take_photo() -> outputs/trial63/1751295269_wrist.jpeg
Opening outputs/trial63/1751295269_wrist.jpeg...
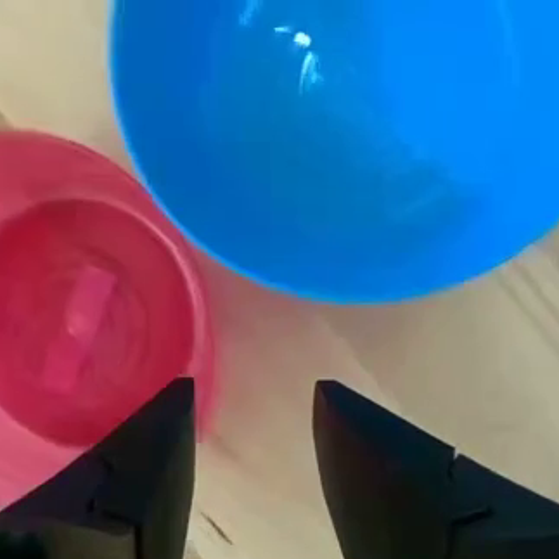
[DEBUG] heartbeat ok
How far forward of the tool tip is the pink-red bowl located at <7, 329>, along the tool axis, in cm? 10.3 cm.
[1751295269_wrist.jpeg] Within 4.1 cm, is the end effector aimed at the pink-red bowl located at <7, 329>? No
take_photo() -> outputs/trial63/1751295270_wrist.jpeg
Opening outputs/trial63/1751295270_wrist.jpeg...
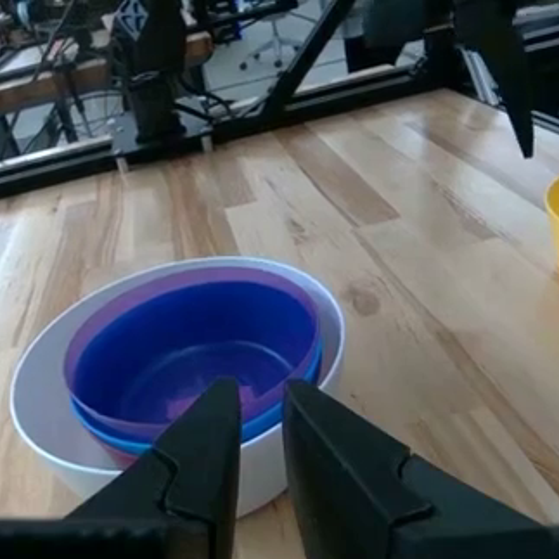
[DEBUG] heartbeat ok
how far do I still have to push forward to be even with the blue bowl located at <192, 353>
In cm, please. Roughly 20.8 cm.
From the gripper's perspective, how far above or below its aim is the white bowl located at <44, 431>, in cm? Move 8.2 cm down.
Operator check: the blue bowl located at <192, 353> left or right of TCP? Left!
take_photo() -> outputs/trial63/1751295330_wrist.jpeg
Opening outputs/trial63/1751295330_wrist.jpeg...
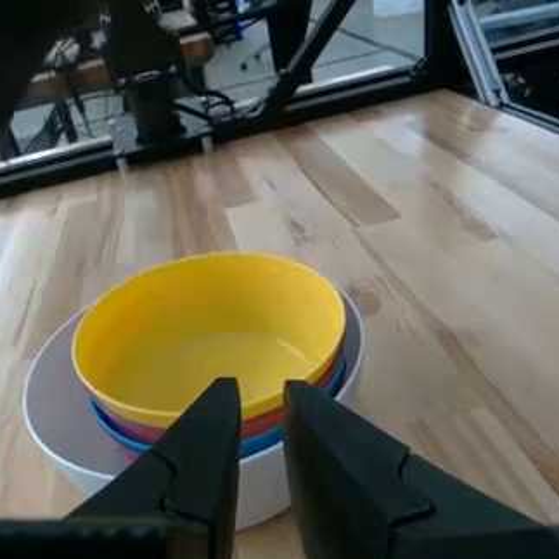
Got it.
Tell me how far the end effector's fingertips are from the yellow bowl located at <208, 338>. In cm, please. Something like 20.1 cm.
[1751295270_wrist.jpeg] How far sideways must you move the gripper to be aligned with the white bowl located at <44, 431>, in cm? Something like 8.8 cm to the left.
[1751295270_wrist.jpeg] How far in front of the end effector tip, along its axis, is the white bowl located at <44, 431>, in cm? About 12.7 cm, forward only.
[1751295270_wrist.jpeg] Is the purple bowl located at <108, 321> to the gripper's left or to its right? Hmm, left.
